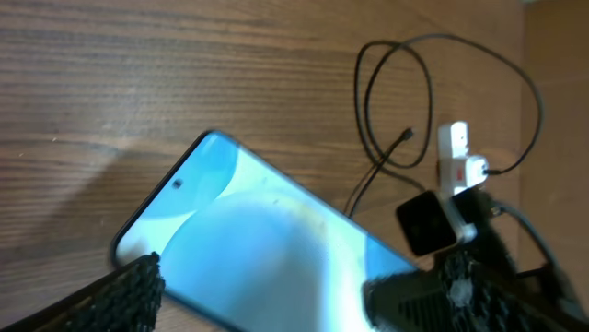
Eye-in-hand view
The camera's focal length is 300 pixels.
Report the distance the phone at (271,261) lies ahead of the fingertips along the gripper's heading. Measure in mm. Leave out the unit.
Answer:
25
